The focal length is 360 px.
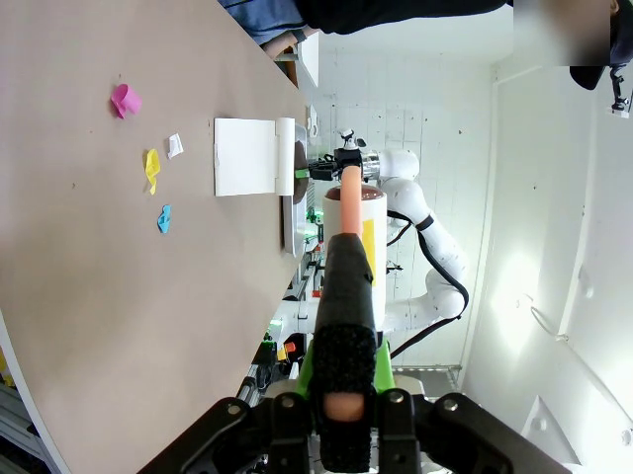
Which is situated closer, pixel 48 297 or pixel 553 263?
pixel 48 297

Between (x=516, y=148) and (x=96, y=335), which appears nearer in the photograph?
(x=96, y=335)

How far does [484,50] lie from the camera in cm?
291.1

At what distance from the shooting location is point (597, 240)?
1.84 metres

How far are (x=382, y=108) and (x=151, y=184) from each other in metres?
3.84

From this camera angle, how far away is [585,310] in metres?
1.96

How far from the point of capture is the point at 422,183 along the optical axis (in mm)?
3879

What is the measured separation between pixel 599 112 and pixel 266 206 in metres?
2.30

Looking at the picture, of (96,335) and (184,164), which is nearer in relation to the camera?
(96,335)

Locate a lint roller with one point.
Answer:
(347,212)

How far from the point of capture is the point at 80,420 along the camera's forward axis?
191 mm

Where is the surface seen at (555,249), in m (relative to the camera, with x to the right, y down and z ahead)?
(1.803, -0.057, 2.388)

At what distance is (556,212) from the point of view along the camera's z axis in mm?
2370

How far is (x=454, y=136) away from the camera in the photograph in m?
3.65

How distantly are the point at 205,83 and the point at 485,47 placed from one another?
3.48 meters

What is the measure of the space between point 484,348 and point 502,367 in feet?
1.92

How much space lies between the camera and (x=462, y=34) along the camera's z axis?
104.26 inches

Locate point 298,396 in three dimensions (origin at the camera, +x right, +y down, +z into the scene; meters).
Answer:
(-0.008, 0.043, 0.103)
